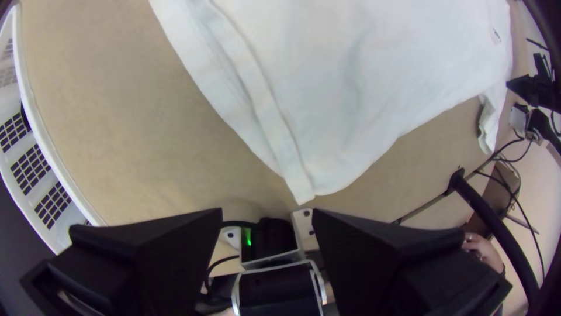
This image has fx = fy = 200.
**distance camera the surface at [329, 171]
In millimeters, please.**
The depth is 212 millimeters.

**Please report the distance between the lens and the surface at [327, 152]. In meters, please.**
It's 0.200 meters away.

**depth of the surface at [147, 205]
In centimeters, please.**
The surface at [147, 205] sits about 21.7 centimeters away.

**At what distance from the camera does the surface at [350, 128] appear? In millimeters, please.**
That's 188 millimeters.

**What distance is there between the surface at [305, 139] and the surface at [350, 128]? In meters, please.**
Estimated: 0.049 meters.

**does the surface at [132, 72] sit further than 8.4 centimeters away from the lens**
yes

